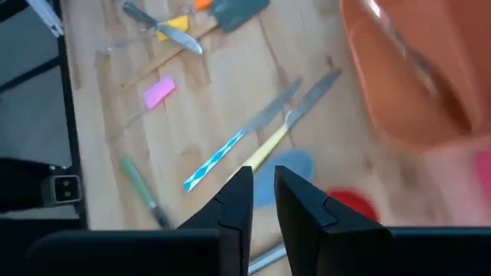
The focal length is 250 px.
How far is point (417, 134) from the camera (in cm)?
29.8
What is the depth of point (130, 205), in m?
0.400
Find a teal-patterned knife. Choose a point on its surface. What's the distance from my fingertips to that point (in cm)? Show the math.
Where the fingertips would meet: at (268, 179), depth: about 10.9 cm
Teal-patterned knife: at (265, 116), depth: about 35.7 cm
Ahead = object depth - fingertip depth = 35.7 - 10.9 = 24.8 cm
Right of the fingertips: about 1.9 cm
Down from the fingertips: about -4.8 cm
Total distance = sqrt(ahead^2 + right^2 + down^2) = sqrt(24.8^2 + 1.9^2 + (-4.8)^2) = 25.3 cm
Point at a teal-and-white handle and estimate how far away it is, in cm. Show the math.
Location: (200, 173)
Edges: (184, 189), (243, 130)
Span in the image = sqrt((243 - 184)^2 + (189 - 130)^2) = 83 px
Real span: about 12.2 cm
Distance from the camera = focal length * real span / span in the image = 250 * 12.2 / 83 = 36.7 cm
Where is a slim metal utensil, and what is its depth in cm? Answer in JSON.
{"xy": [176, 34], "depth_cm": 41.3}
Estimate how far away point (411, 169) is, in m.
0.299
